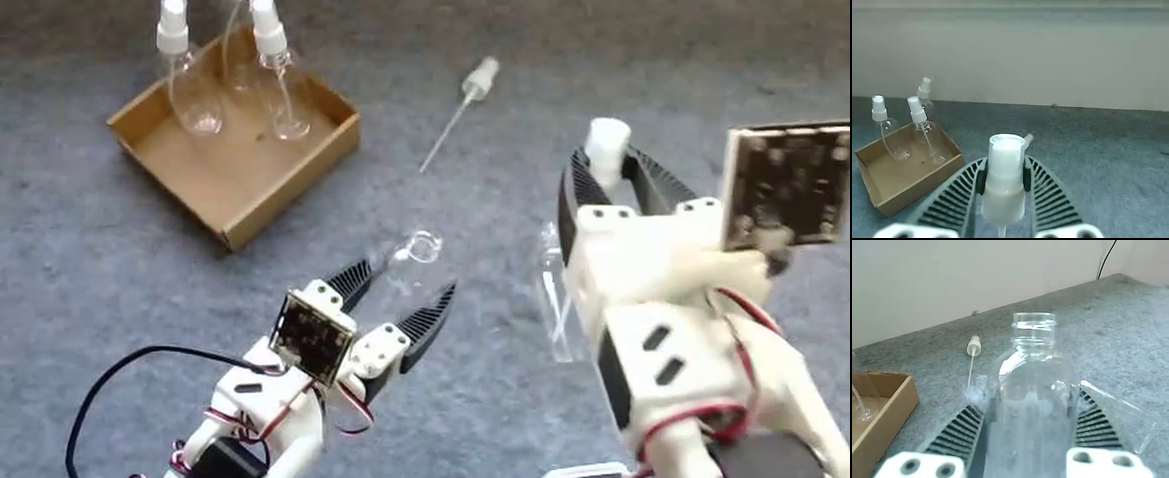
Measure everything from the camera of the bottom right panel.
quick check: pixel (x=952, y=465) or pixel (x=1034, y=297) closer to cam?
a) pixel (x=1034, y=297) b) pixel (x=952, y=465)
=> b
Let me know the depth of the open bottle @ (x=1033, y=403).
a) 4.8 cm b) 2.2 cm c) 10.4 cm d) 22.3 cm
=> c
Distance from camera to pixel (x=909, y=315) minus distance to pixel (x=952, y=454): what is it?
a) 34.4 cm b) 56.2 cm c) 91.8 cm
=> a
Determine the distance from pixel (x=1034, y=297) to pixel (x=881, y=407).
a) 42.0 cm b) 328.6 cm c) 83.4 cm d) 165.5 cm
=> a
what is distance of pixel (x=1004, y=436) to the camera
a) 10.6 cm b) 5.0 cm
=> a
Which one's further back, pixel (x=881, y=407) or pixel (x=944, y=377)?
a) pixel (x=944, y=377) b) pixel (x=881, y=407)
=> a
